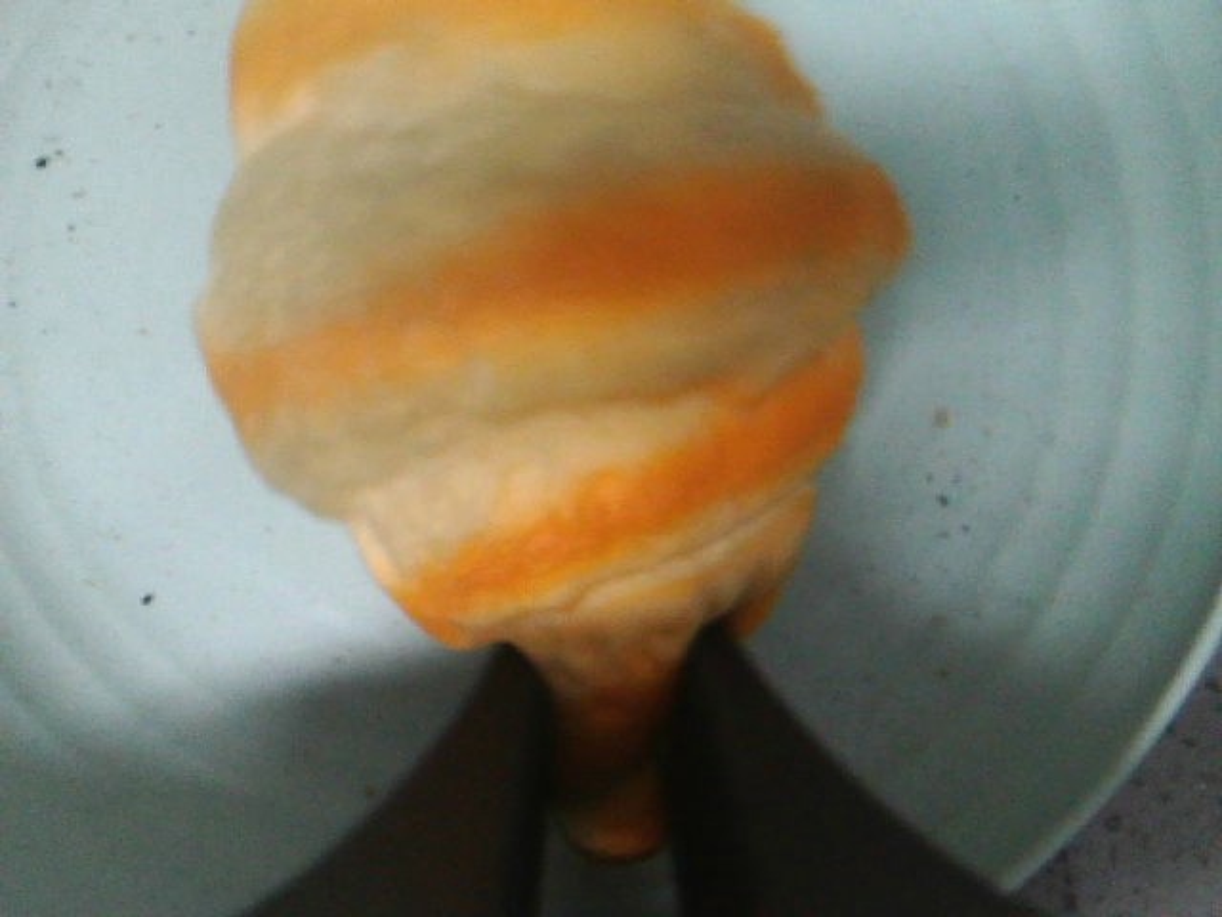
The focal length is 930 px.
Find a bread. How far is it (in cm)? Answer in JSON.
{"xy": [548, 253], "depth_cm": 8.6}
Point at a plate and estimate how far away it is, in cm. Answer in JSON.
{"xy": [995, 625], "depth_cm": 12.6}
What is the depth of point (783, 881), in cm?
6.4
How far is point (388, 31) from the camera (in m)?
0.11
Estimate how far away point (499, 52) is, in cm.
10.2
